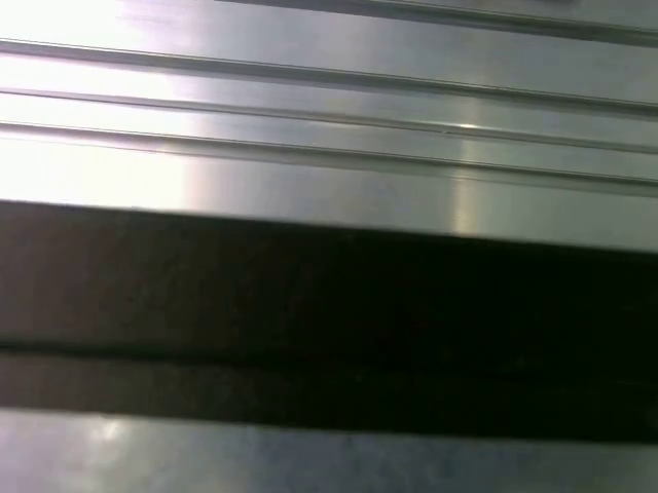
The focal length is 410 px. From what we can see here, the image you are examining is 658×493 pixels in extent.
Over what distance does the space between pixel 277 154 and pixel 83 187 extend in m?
0.094

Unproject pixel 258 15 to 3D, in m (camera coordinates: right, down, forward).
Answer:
(-0.035, -0.118, 0.202)

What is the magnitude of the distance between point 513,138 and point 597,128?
0.153 ft

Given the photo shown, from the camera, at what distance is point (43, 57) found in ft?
0.634

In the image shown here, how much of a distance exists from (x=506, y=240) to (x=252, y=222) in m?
0.125

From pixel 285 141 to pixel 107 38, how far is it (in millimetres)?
96

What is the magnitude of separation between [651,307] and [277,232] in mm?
186

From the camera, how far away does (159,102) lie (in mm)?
198

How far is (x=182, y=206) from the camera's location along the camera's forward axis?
7.75 inches

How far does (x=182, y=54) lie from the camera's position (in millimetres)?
196

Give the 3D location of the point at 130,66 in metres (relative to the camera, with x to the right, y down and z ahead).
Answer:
(-0.095, -0.089, 0.194)

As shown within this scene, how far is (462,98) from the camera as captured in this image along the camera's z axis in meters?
0.208

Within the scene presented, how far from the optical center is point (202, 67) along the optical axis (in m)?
0.198

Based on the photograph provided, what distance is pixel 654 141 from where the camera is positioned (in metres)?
0.214

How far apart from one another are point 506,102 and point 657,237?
10.5 cm

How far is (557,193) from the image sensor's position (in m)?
0.209

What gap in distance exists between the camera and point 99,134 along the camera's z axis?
196 mm

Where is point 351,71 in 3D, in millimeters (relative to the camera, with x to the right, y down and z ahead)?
(12, -91, 204)
